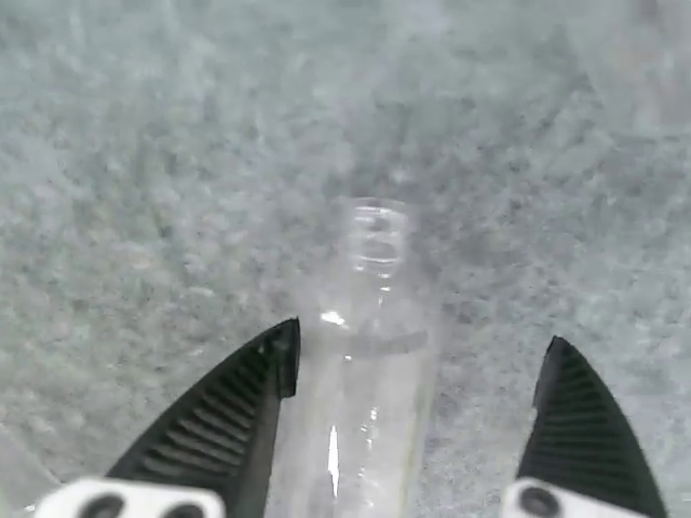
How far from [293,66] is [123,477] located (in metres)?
0.107

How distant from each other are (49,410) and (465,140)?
0.547 feet

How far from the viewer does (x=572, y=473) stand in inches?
3.24

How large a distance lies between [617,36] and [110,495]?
0.525 feet

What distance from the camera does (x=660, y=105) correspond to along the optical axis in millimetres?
143

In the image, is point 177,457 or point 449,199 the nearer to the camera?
point 177,457

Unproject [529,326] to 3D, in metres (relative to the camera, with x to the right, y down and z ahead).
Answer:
(0.060, 0.023, 0.167)

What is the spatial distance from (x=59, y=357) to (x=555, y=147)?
0.173 meters

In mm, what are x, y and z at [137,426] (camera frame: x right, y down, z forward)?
(-77, 59, 174)

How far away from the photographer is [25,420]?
0.171 m

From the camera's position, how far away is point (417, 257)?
15.6 cm

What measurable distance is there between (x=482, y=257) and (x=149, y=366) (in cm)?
11.7

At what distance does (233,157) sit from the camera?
5.62 inches

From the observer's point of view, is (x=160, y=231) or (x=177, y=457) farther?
(x=160, y=231)

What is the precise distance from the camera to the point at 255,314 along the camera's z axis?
16.1cm

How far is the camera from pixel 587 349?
171 mm

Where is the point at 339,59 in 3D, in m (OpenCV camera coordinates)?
(-0.004, -0.055, 0.135)

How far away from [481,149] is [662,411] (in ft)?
0.406

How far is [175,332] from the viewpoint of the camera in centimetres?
16.2

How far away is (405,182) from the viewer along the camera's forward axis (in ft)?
0.485

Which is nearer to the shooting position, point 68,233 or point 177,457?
point 177,457
